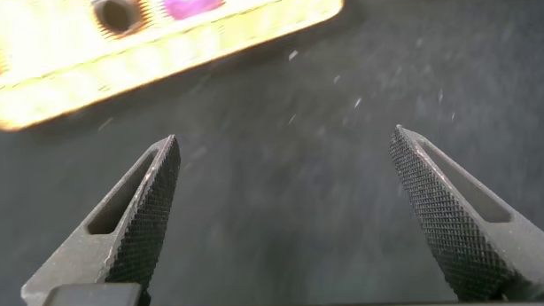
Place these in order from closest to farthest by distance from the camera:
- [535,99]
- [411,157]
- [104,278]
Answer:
[104,278] < [411,157] < [535,99]

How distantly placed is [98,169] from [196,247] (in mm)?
122

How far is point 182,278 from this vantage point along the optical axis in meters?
0.25

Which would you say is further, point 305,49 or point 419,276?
point 305,49

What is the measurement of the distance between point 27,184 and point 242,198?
0.20 meters

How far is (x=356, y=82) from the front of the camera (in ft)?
1.08

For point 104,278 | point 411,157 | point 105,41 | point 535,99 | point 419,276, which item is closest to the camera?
point 104,278

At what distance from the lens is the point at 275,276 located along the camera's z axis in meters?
0.26

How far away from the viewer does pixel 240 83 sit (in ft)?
1.03

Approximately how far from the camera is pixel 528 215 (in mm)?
302

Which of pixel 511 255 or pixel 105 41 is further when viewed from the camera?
pixel 105 41

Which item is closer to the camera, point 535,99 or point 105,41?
point 105,41

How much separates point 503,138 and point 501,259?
0.33 metres

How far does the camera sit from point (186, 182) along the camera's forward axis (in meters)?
0.28

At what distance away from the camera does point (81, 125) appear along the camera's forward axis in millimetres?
283

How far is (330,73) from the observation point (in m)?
0.33

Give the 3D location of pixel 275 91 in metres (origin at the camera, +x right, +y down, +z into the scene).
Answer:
(0.004, -0.067, 0.316)

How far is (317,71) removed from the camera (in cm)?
32.9

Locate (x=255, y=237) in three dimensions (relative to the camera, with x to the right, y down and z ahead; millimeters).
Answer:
(-15, 78, 267)

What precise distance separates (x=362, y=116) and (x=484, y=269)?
0.26 meters

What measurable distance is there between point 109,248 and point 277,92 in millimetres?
266

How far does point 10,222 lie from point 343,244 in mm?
306

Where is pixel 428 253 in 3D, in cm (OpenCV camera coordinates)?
(15.0, 9.6, 27.9)
